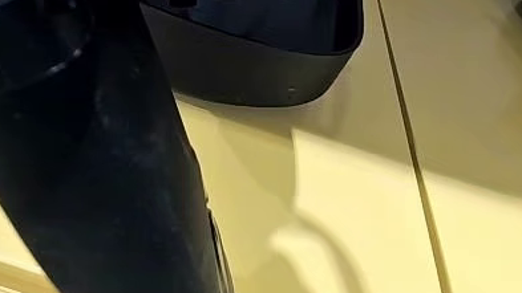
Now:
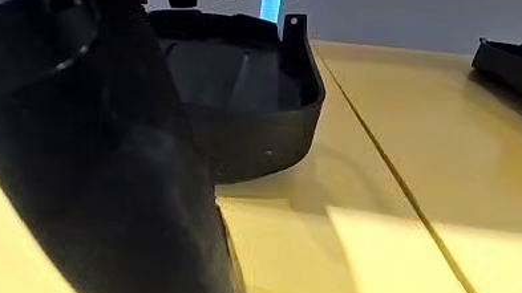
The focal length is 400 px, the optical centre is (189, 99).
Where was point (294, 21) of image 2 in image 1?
out of view
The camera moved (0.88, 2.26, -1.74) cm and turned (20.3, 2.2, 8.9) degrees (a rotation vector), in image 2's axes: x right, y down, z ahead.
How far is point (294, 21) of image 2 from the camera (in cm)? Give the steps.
Same point in image 1: out of view, so can't triangulate
Depth ≈ 27.0 cm
